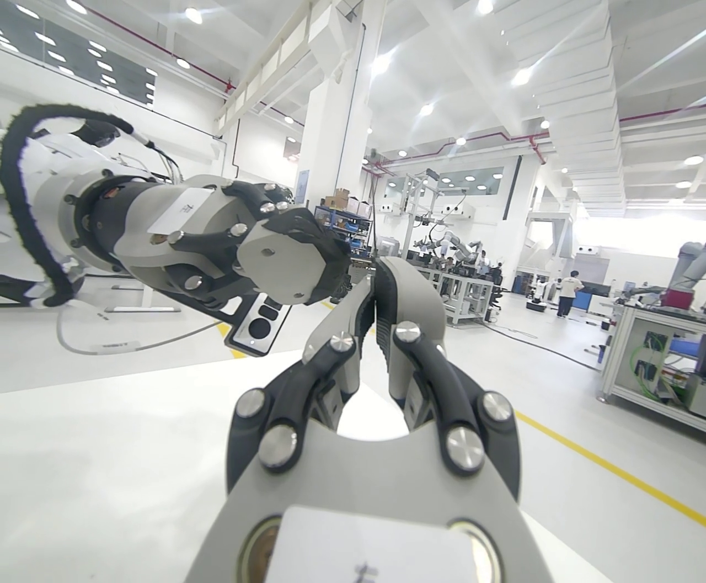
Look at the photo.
The camera sees the point at column 563, row 185 at a depth of 19.8 feet.
The camera sees the point at column 201, row 194 at a depth of 0.5 feet.
The camera sees the point at column 129, row 234 at a depth of 0.5 feet.
